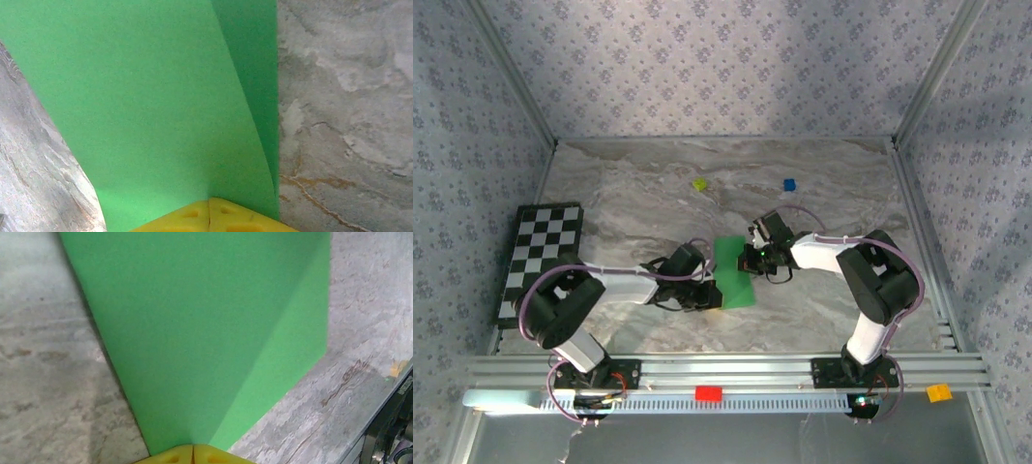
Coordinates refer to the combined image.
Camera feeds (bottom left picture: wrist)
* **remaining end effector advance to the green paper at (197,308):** 0.005m
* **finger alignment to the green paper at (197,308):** right by 0.002m, up by 0.049m
